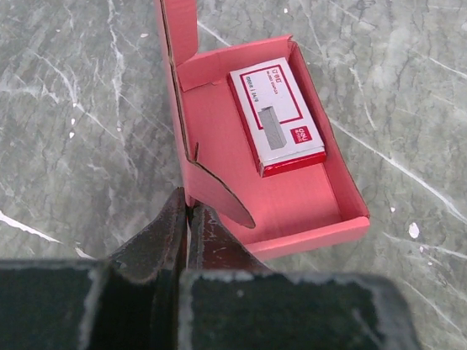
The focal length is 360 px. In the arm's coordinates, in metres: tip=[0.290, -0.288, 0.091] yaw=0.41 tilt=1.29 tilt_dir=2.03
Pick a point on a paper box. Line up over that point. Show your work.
Paper box: pixel (293, 211)
Going straight down, the gripper lands at: (221, 232)
Offset right in the picture ≈ 0.042 m
Offset up in the picture ≈ 0.009 m
Picture right, in the arm's axes = (cos(yaw), sin(yaw)) = (cos(0.41), sin(0.41)) = (0.917, 0.399)
Picture up, in the arm's axes = (-sin(yaw), cos(yaw)) = (-0.399, 0.917)
Move = offset right × picture right + offset up × picture up = 0.042 × (0.917, 0.399) + 0.009 × (-0.399, 0.917) = (0.035, 0.025) m
Goal = tip + move = (0.290, -0.288) + (0.035, 0.025) = (0.325, -0.263) m
Distance to move = √(0.035² + 0.025²) = 0.043 m
Lined up before moving (within 0.02 m)? 0.043 ≥ 0.02, so no
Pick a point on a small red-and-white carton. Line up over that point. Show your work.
Small red-and-white carton: pixel (280, 129)
Going straight down, the gripper lands at: (221, 232)
Offset right in the picture ≈ 0.038 m
Offset up in the picture ≈ 0.054 m
Picture right, in the arm's axes = (cos(yaw), sin(yaw)) = (cos(0.41), sin(0.41)) = (0.917, 0.399)
Picture up, in the arm's axes = (-sin(yaw), cos(yaw)) = (-0.399, 0.917)
Move = offset right × picture right + offset up × picture up = 0.038 × (0.917, 0.399) + 0.054 × (-0.399, 0.917) = (0.013, 0.065) m
Goal = tip + move = (0.290, -0.288) + (0.013, 0.065) = (0.303, -0.223) m
Distance to move = √(0.013² + 0.065²) = 0.066 m
Lined up before moving (within 0.02 m)? 0.066 ≥ 0.02, so no
